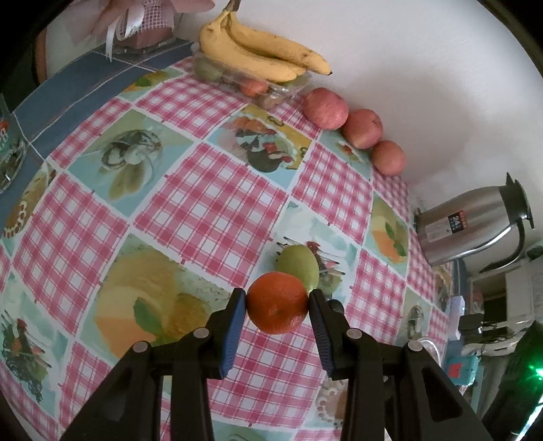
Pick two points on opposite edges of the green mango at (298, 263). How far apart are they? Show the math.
Real size: about 4.1 cm
Endpoints: (282, 251), (318, 277)
Size in the image = sqrt((318 - 282)^2 + (277 - 251)^2) = 44 px
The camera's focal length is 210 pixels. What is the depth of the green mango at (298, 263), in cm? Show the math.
Depth = focal length * real size / size in the image = 210 * 4.1 / 44 = 19.6 cm
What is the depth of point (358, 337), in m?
0.071
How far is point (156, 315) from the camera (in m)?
0.146
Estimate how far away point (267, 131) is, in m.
0.255
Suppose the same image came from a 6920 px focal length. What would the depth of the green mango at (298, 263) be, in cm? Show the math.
Depth = focal length * real size / size in the image = 6920 * 4.1 / 44 = 644.8 cm
